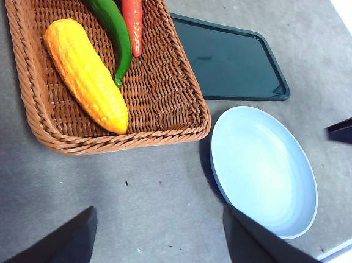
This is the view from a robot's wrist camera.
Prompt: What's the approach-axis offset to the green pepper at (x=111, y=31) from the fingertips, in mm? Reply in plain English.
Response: The along-axis distance from the fingertips to the green pepper at (x=111, y=31) works out to 285 millimeters.

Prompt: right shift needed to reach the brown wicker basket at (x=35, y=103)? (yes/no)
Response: No.

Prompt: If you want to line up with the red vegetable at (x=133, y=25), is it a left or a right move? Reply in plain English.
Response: The red vegetable at (x=133, y=25) is positioned to the gripper's left.

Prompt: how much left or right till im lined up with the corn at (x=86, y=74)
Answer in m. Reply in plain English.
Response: The arm's lateral step to align the jaws with the corn at (x=86, y=74) is 0.075 meters to the left.

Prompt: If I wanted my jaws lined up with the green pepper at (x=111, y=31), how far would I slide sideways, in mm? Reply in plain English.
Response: The left/right gap between the gripper fingers and the green pepper at (x=111, y=31) measures 66 millimeters to the left.

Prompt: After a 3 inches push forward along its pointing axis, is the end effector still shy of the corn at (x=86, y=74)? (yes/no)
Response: Yes.

